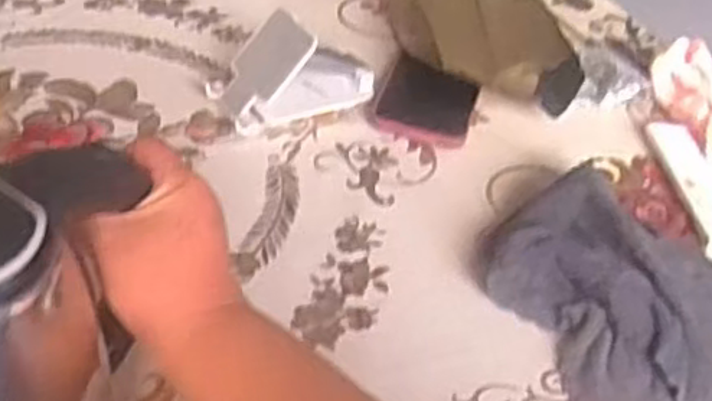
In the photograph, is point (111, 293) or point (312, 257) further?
point (312, 257)

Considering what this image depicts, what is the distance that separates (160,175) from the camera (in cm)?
44.5

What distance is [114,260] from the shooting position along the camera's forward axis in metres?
0.422

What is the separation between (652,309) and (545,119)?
0.222 m

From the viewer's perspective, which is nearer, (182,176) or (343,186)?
(182,176)

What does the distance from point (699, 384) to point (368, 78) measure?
13.76 inches

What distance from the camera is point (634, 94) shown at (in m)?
0.825

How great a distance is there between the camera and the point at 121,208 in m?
0.432

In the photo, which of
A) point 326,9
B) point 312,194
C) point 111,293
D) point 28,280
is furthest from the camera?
point 326,9

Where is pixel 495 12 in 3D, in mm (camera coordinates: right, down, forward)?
(120, -166, 803)

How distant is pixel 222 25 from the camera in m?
0.840

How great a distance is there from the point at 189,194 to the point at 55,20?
44.0 centimetres

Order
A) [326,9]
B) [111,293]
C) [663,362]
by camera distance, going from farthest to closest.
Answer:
[326,9] > [663,362] > [111,293]

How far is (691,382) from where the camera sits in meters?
0.588

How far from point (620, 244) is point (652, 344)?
0.236 feet

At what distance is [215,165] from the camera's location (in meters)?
0.684

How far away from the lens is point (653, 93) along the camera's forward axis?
0.820 m

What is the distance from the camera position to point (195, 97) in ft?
2.446

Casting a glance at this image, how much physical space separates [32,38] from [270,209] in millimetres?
298

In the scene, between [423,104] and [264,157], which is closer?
[264,157]

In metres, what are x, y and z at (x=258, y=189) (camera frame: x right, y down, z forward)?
(-0.074, -0.008, 0.671)

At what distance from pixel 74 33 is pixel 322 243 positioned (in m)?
0.330

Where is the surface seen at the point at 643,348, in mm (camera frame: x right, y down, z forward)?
(178, 92, 596)
